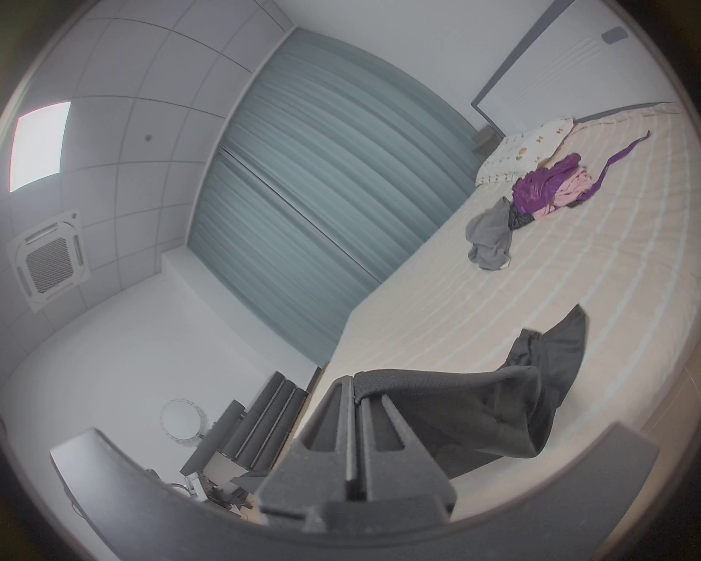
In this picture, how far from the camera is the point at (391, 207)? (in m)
1.633 meters

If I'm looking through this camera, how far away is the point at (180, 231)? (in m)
2.157 meters

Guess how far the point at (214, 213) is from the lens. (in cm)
208.6 centimeters

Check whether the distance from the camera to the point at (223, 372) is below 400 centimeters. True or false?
true

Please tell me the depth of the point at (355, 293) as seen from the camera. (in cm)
206.3 centimeters

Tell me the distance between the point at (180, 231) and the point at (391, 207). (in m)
2.925 meters

